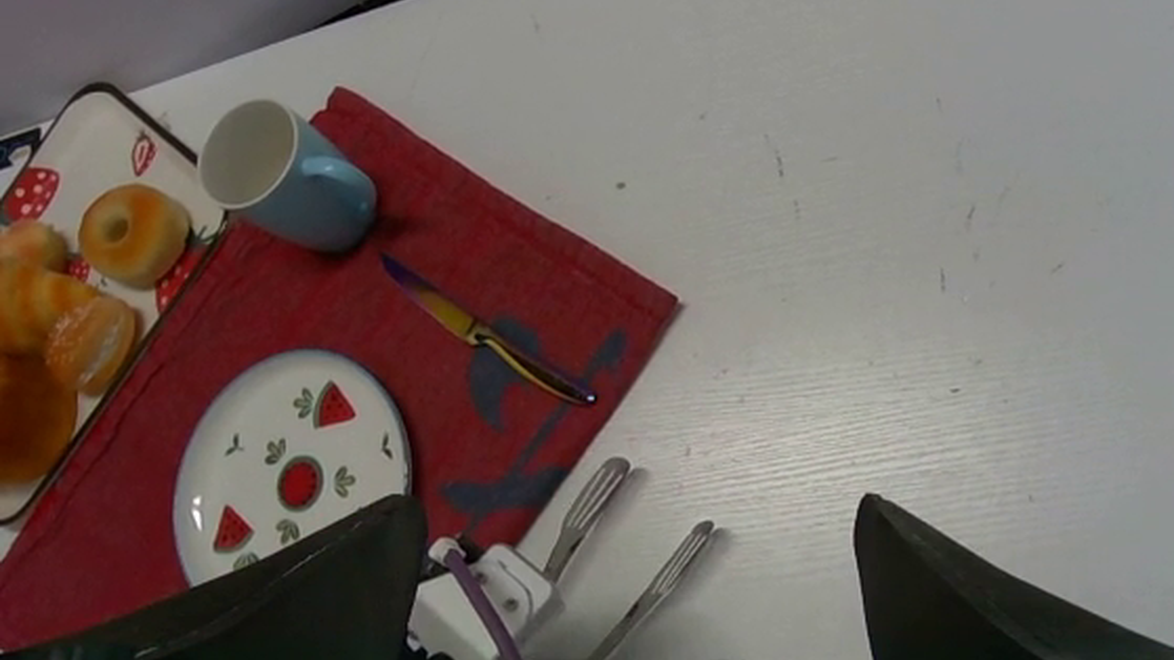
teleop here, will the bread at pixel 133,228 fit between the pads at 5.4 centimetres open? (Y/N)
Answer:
N.
